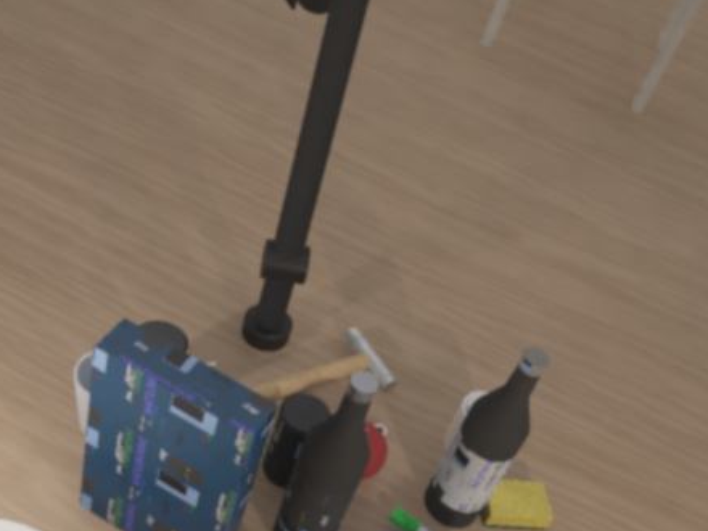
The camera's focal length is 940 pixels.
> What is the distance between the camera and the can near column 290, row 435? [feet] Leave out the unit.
3.7
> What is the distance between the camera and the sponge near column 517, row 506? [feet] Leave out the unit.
4.0
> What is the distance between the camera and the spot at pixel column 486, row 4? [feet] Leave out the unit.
7.9
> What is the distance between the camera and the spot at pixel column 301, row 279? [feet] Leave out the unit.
4.2
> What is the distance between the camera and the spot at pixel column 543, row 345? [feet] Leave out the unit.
5.0
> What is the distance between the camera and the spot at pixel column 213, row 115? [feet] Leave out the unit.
5.8
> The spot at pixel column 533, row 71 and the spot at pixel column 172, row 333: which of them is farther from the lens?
spot at pixel column 533, row 71
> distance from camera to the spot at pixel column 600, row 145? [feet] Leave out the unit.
6.7
